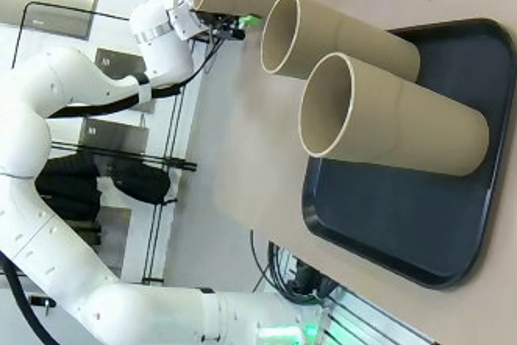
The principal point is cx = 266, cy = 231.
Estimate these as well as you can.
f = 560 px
Relative to the camera, what is the 3D location of the tan tumbler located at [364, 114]? Give three values in cm along the axes x right, y up, z forward.
Answer: (7.3, 9.0, 41.2)
